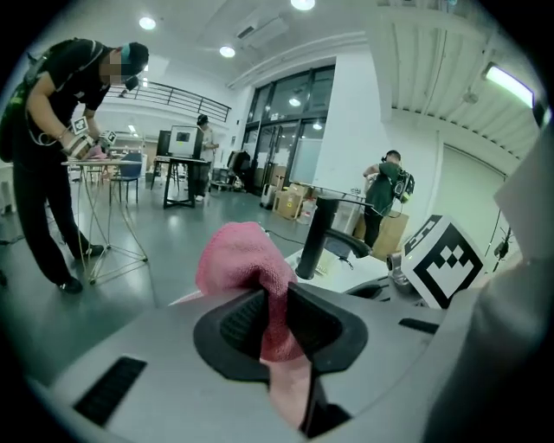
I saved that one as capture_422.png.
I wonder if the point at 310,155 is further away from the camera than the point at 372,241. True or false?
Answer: True
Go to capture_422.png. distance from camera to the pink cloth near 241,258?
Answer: 0.10 meters
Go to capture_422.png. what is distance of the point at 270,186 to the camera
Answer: 2.75 meters
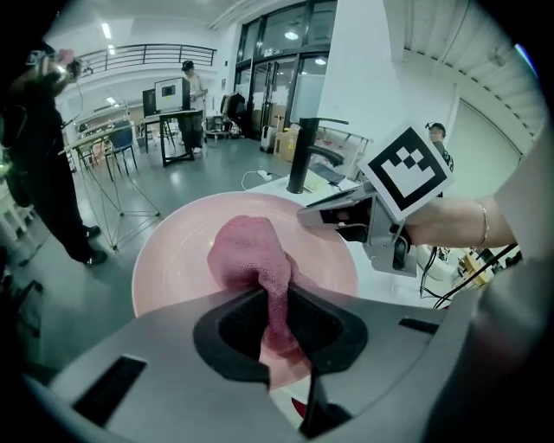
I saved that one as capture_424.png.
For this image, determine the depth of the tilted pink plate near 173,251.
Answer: 0.16 meters
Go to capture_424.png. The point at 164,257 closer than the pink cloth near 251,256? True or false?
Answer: False
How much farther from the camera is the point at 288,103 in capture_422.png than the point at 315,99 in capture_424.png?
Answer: 1.04 meters
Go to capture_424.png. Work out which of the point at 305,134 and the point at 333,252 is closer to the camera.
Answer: The point at 333,252
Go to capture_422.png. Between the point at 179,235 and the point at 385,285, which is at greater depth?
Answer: The point at 179,235
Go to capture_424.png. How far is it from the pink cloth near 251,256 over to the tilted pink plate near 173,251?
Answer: 0.14 meters
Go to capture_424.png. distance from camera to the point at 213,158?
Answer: 1.94 meters
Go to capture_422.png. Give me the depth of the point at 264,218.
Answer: 2.26 meters
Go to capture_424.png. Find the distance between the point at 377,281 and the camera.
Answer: 0.20 meters
